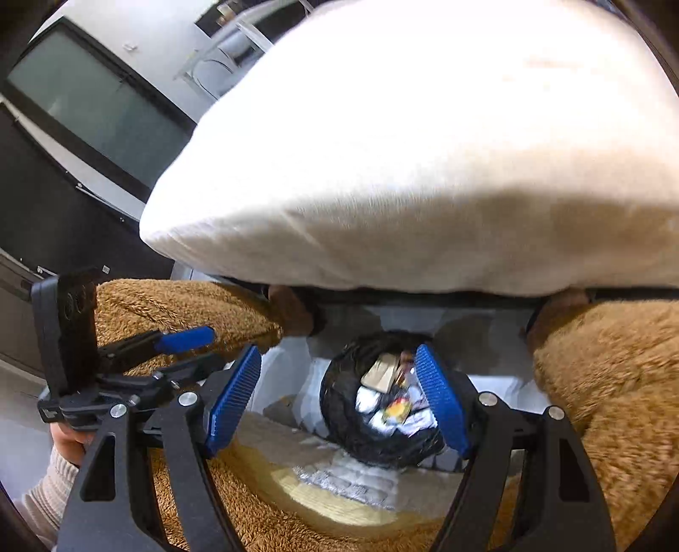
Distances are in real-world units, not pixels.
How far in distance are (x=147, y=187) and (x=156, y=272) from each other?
1.781ft

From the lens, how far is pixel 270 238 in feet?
0.836

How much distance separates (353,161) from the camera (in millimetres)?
185

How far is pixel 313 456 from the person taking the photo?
0.356 meters

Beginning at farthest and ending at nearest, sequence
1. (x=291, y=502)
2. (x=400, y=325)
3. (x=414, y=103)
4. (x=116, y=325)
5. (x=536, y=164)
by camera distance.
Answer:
(x=400, y=325), (x=291, y=502), (x=116, y=325), (x=414, y=103), (x=536, y=164)

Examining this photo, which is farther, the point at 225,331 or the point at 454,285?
the point at 225,331

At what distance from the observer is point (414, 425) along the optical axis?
1.510 feet

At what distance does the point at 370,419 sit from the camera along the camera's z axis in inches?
19.77

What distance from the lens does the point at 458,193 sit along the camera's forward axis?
0.495 ft

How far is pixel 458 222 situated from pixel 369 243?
0.080m

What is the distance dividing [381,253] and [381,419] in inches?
16.12

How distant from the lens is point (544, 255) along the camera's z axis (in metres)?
0.167

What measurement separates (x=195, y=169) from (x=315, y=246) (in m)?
0.258

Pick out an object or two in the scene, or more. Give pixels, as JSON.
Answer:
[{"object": "dark screen", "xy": [85, 106]}]

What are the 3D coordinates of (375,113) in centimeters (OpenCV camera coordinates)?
(3.4, -14.5, 18.8)

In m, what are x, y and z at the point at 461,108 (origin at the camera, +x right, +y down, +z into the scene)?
(0.095, -0.131, 0.149)

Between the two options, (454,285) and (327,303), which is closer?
(454,285)

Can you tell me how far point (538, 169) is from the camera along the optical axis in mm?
118
